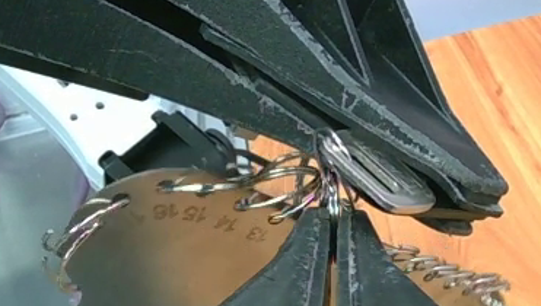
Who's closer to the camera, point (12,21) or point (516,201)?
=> Point (12,21).
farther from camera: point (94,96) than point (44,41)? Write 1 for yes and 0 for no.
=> 1
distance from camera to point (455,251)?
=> 0.485 m.
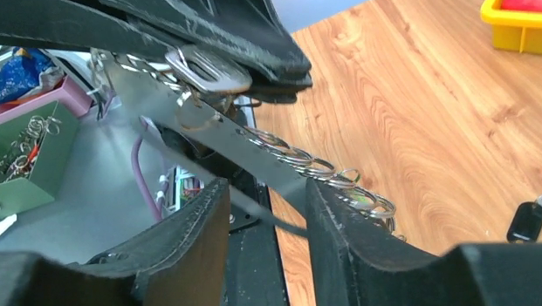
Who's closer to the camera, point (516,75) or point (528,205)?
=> Point (528,205).
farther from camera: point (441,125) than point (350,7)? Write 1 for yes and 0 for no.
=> 0
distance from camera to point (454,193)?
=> 0.379 m.
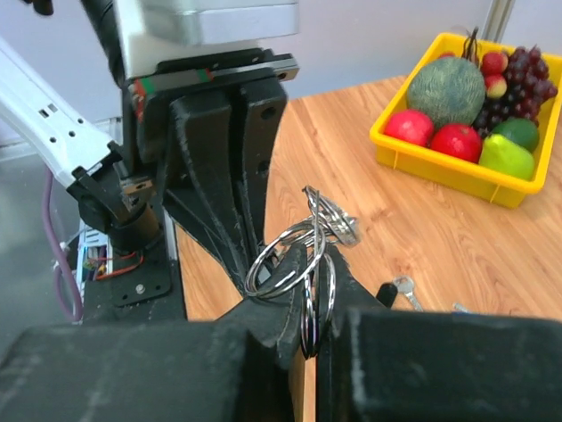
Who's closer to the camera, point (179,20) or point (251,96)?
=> Point (179,20).
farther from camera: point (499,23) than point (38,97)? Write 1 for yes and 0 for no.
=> 1
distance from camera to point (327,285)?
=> 0.099 m.
